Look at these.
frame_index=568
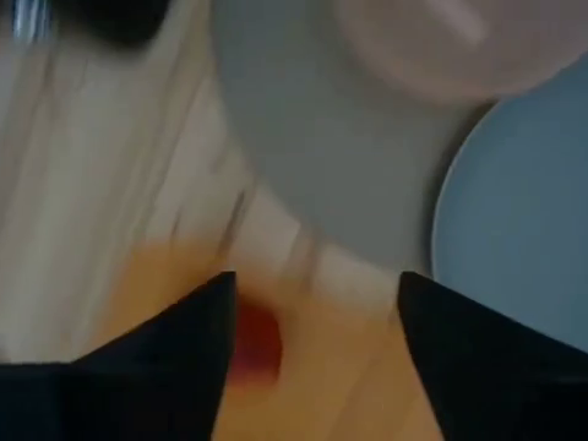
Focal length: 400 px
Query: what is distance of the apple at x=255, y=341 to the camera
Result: 27.1cm
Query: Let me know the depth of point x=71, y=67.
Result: 30.3cm
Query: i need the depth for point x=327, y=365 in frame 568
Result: 32.5cm
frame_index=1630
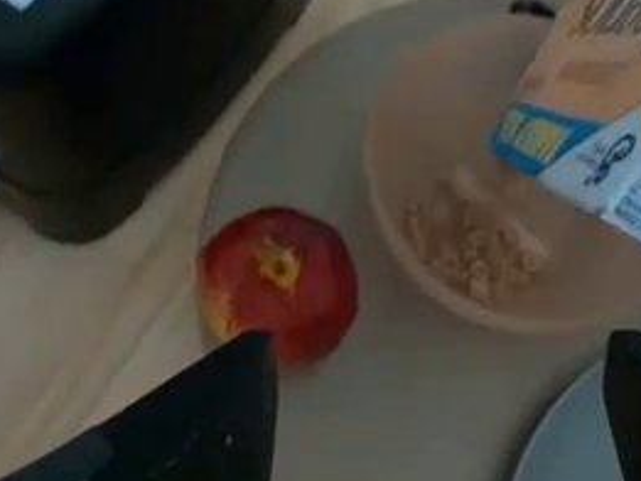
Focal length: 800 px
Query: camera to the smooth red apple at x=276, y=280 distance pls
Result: 34.4cm
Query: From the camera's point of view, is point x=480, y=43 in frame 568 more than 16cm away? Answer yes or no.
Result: yes
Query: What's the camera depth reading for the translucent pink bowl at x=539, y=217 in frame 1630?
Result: 42.1cm
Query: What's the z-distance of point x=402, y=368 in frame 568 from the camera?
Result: 32.3cm
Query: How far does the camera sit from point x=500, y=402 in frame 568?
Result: 6.5cm
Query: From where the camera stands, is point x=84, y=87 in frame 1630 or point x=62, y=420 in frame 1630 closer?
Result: point x=84, y=87 in frame 1630
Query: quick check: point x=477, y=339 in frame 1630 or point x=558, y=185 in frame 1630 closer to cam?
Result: point x=558, y=185 in frame 1630
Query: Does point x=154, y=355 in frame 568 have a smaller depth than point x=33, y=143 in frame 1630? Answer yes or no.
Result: yes
